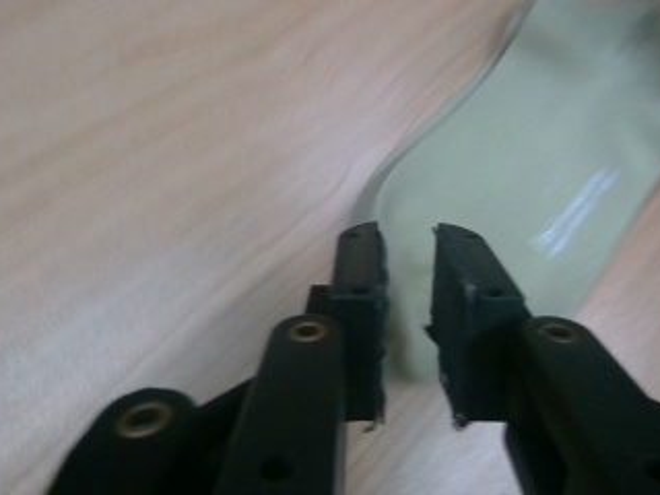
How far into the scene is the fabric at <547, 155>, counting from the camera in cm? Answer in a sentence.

The range from the camera to the fabric at <547, 155> is 15.8 cm.

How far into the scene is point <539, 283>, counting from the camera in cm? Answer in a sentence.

The range from the camera to point <539, 283> is 14.0 cm.

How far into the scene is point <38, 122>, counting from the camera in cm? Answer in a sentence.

The range from the camera to point <38, 122> is 16.0 cm.

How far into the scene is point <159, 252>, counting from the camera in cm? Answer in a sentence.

The range from the camera to point <159, 252> is 14.6 cm.

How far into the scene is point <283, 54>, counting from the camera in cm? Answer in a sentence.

The range from the camera to point <283, 54> is 17.4 cm.

